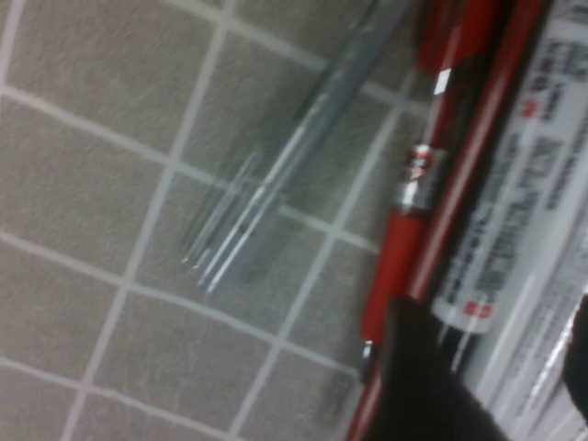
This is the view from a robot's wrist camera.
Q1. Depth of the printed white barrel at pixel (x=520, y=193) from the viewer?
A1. About 132 millimeters

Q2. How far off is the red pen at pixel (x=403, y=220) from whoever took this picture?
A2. About 146 millimeters

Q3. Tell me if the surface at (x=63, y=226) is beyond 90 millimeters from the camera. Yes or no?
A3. Yes

